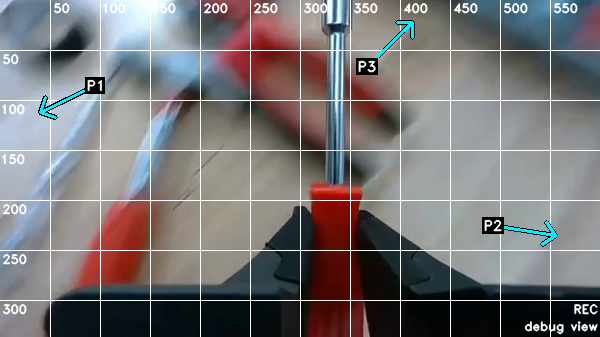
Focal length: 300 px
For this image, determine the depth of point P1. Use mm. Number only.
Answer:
167
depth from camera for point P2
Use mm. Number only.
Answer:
163
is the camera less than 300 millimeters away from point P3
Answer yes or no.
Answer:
Yes.
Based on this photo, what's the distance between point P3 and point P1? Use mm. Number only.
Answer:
228
